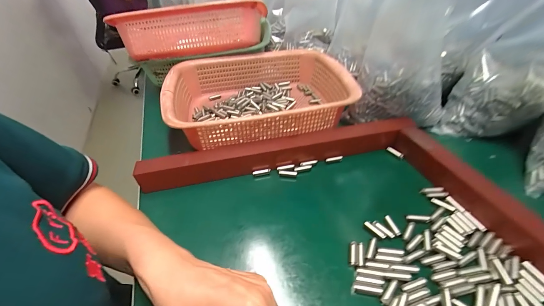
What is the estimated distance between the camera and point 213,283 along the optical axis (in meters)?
0.182

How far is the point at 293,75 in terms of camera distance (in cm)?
51.9

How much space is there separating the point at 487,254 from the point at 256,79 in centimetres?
44.3

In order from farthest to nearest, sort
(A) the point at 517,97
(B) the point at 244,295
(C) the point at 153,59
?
(C) the point at 153,59 → (A) the point at 517,97 → (B) the point at 244,295

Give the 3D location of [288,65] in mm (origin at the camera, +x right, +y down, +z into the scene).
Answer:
(34, -181, 505)

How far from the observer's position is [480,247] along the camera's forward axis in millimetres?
252

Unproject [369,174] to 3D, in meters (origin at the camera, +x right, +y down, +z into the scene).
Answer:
(0.165, 0.036, 0.413)

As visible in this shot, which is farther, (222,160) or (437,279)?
(222,160)

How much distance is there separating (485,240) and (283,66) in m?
0.419

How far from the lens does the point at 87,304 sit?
0.457 ft

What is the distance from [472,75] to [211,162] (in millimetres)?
402

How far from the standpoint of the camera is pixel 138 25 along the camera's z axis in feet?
1.400

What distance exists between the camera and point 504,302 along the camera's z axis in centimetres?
21.3

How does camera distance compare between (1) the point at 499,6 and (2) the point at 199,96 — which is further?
(2) the point at 199,96

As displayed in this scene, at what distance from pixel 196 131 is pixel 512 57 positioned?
1.389 feet

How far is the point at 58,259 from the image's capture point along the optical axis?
141mm

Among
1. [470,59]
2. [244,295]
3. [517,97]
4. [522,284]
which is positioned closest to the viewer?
[244,295]

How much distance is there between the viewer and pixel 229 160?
0.324 metres

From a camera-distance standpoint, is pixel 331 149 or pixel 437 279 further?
pixel 331 149

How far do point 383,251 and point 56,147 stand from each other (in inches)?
13.51

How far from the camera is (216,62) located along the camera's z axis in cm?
47.4

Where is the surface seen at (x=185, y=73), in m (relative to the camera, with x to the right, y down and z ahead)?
(-0.163, -0.150, 0.462)

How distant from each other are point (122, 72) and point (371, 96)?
95.41 inches
